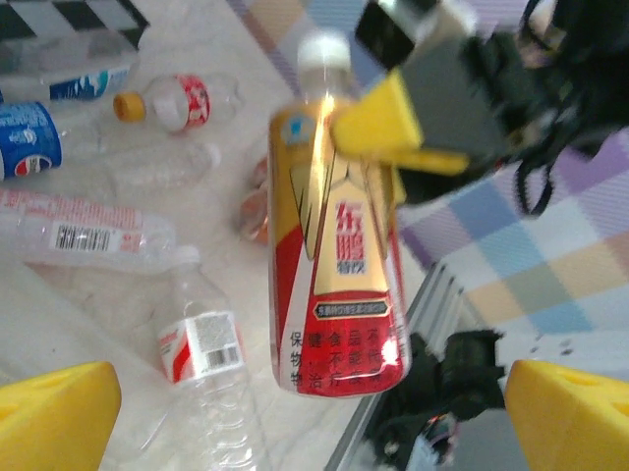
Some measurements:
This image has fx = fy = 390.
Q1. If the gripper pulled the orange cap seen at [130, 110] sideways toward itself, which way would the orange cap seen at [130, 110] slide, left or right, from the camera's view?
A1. right

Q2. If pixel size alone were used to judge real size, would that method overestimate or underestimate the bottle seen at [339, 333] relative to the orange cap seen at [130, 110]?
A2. overestimate

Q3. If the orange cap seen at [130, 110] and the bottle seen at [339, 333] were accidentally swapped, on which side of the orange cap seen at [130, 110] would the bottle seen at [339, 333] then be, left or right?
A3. left

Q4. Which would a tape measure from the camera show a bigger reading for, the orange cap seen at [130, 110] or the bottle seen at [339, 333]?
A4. the orange cap

